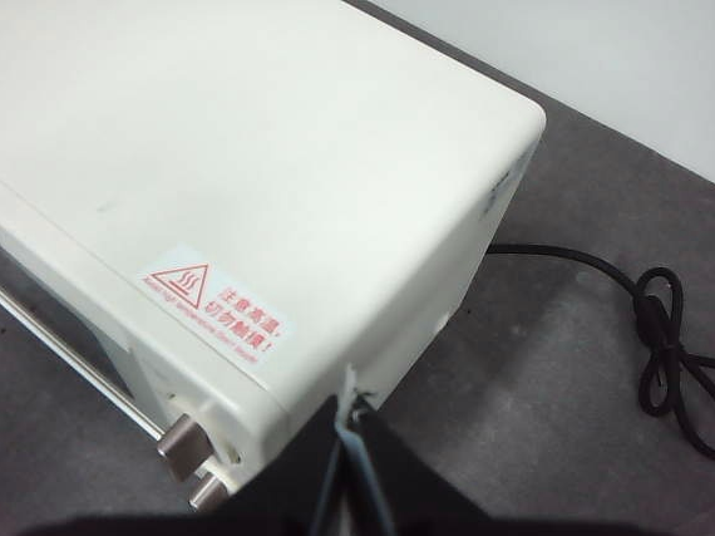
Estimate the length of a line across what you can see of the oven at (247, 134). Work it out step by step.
Actual span ≈ 19.8 cm
Edge pixels: (49, 291), (387, 24)
Apparent span = √((387 − 49)² + (291 − 24)²) = 431 px
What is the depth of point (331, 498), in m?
0.098
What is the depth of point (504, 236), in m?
0.491
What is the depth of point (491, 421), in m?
0.398
